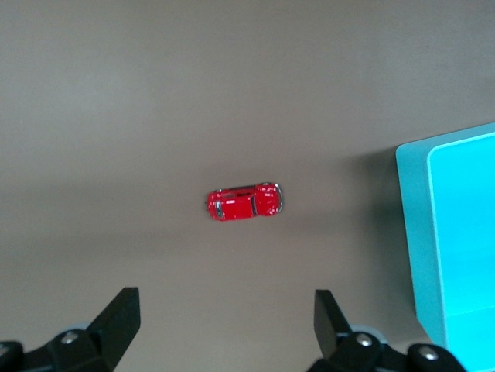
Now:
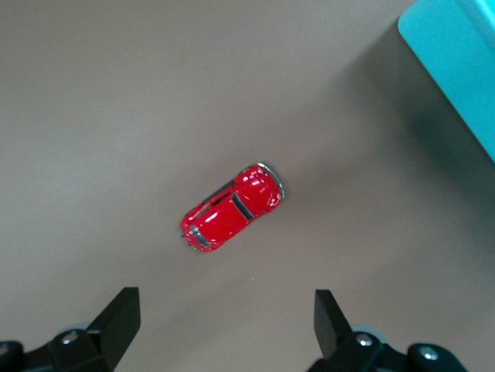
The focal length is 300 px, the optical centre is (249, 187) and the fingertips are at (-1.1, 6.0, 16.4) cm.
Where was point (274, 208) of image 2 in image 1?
[270, 215]
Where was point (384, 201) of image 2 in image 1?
[336, 244]
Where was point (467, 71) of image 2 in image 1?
[416, 202]
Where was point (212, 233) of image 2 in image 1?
[226, 211]
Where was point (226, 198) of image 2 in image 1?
[247, 195]
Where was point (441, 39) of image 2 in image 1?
[411, 174]
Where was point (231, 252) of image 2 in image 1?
[231, 228]
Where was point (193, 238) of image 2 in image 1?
[214, 207]
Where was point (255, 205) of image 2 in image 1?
[260, 208]
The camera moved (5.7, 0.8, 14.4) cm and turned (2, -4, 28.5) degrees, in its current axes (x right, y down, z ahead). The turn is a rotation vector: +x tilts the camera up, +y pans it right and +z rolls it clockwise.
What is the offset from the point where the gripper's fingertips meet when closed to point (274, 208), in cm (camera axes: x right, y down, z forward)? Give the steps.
Match in image 1: (270, 215)
Lens distortion: small
Corrected for the turn = (270, 215) rotated by (-2, 4, -28.5) degrees = (304, 207)
Shift in x = 304 − 274 = 30 px
Pixels from centre = 304 − 249 = 55 px
Depth = (focal length × move right − pixels from centre × move ahead) ÷ shift = (300 × 5.7 − 55 × 14.4) ÷ 30 = (1710 − 792) ÷ 30 = 918 ÷ 30 = 30.6 cm
Right of the camera = (x − centre x) × depth ÷ focal length = (274 − 249) × 30.6 ÷ 300 = 2.5 cm
Down from the camera = (y − centre y) × depth ÷ focal length = (208 − 187) × 30.6 ÷ 300 = 2.1 cm
From the fingertips = (right, down, depth) − fingertips = (2.5, 2.1, 30.6) − (-1.1, 6.0, 16.4) = (3.6, -3.9, 14.2) cm
Would the fingertips close on that exact spot? no
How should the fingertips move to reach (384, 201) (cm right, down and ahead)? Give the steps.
Match in image 1: (336, 244)
Lens distortion: small
Corrected for the turn = (336, 244) rotated by (-2, 4, -28.5) degrees = (379, 201)
Shift in x = 379 − 384 = -5 px, too small to triangulate
Depth by eye ≈ 31.3 cm
Right of the camera = (x − centre x) × depth ÷ focal length = (384 − 249) × 31.3 ÷ 300 = 14.1 cm
Down from the camera = (y − centre y) × depth ÷ focal length = (201 − 187) × 31.3 ÷ 300 = 1.5 cm
From the fingertips = (right, down, depth) − fingertips = (14.1, 1.5, 31.3) − (-1.1, 6.0, 16.4) = (15.2, -4.5, 14.9) cm
Would the fingertips close on that exact spot? no
